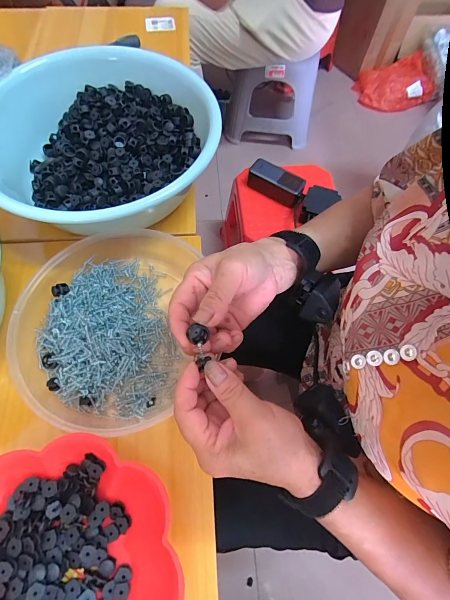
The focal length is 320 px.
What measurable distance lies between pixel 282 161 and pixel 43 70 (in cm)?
96.1

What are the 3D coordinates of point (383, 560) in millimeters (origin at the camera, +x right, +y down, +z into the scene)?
(118, 194, 237)

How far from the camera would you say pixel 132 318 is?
0.368 m

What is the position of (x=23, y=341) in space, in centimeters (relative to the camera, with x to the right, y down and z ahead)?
(-24.0, 4.9, 37.9)

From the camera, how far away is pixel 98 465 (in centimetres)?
29.0

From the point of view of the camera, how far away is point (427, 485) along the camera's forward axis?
0.203m

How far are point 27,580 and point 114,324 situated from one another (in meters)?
0.226

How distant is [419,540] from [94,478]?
10.70 inches

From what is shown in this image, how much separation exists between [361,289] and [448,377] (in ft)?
0.295

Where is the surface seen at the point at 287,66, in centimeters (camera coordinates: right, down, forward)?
(20.0, -74.4, 101.5)

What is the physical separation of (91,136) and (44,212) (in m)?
0.190

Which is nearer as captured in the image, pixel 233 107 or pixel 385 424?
pixel 385 424

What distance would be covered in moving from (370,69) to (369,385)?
1659 mm

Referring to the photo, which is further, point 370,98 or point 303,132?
point 370,98

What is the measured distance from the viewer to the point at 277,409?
0.235m

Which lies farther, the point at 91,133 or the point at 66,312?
the point at 91,133

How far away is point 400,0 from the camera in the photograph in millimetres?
1255

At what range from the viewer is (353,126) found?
1.302 meters

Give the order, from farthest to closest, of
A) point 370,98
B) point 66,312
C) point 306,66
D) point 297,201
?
point 370,98, point 306,66, point 297,201, point 66,312

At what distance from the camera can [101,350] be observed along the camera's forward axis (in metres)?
0.337

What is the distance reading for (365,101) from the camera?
4.383ft

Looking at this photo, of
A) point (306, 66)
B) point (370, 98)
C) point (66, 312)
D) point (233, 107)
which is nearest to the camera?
point (66, 312)

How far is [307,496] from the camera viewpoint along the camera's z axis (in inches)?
9.14
